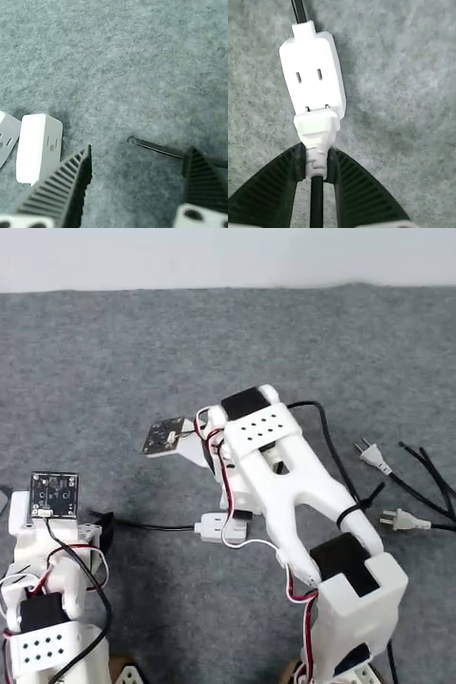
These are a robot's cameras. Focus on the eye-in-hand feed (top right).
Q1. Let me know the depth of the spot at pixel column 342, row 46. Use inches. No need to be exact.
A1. 6 inches

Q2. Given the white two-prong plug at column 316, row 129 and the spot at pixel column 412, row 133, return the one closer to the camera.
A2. the white two-prong plug at column 316, row 129

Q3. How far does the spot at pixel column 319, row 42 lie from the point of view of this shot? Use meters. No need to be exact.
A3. 0.13 meters

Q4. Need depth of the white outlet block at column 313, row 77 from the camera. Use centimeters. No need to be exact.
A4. 14 centimeters

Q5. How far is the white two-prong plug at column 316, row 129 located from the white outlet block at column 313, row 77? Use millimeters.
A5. 32 millimeters

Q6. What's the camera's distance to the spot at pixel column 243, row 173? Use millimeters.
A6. 209 millimeters

